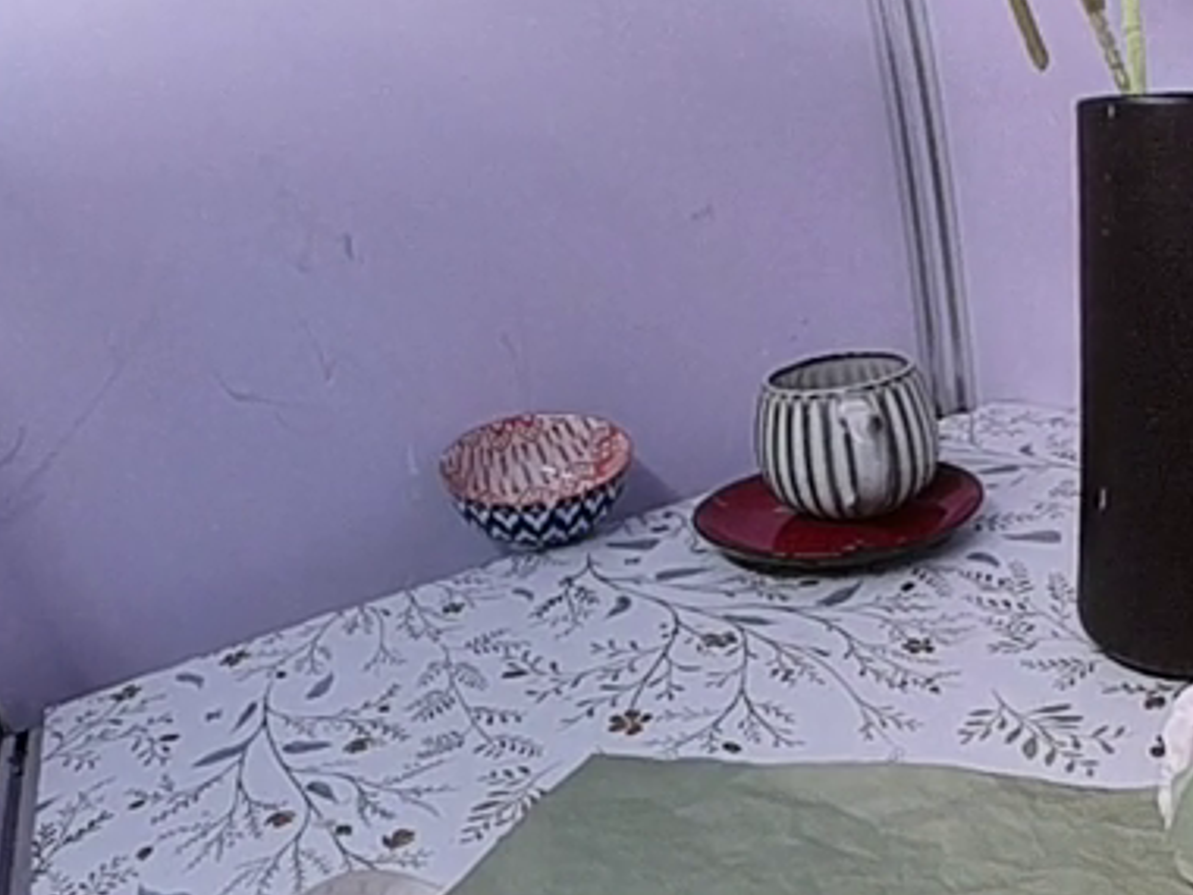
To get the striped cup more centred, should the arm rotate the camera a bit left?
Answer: no
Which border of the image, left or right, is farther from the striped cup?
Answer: left
